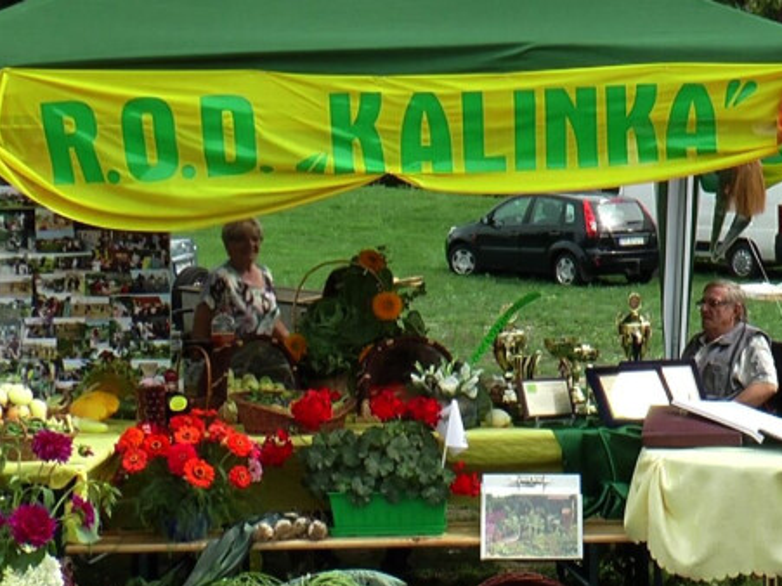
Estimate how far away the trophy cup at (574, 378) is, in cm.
687.1
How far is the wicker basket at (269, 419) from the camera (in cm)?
628.1
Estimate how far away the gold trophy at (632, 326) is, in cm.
711.3
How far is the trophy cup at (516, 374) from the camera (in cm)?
695.7
